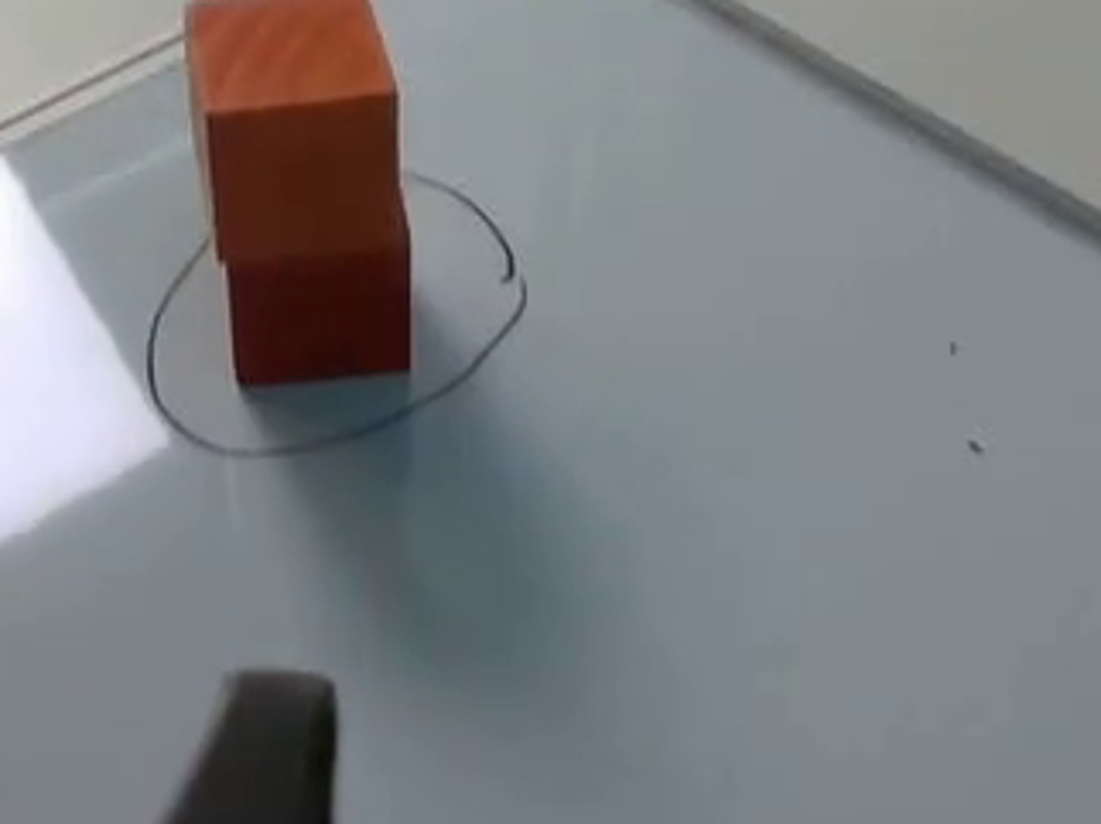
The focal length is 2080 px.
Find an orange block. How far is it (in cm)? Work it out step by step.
Pixel: (288, 70)
Opposite edges: (196, 136), (396, 113)
Apparent size = √((396 - 196)² + (136 - 113)²) = 201 px
True size ≈ 5.1 cm
Distance = focal length · true size / apparent size = 2080 · 5.1 / 201 = 52.8 cm
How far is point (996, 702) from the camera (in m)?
0.507
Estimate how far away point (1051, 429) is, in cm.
57.4
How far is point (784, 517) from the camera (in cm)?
55.1
